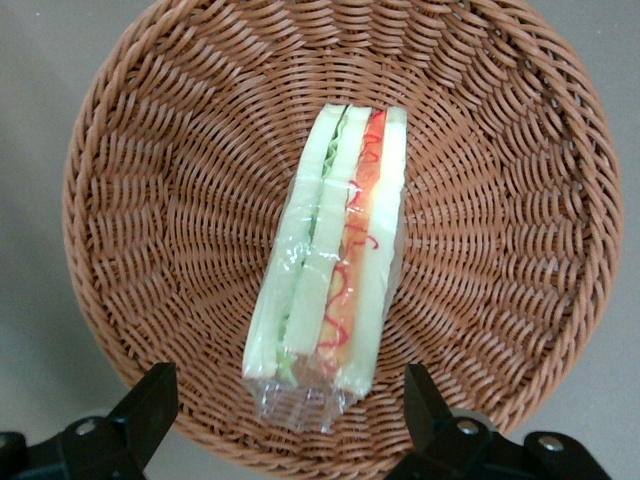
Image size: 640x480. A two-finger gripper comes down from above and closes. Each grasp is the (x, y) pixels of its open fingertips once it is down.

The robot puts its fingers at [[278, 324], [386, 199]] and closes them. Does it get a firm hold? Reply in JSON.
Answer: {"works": false, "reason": "finger_hits_object"}

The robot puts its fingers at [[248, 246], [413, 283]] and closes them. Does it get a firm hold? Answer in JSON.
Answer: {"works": true}

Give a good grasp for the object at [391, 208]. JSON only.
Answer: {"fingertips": [[245, 248], [417, 274]]}

